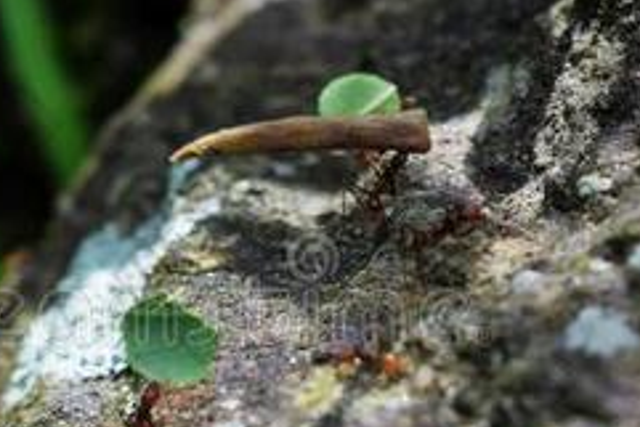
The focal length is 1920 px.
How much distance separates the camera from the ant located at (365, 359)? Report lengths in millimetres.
about 154 millimetres

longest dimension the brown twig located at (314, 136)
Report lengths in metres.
about 0.022 metres

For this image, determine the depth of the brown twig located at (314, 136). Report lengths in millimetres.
about 167 millimetres

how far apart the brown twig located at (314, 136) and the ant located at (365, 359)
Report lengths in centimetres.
about 2.3 centimetres

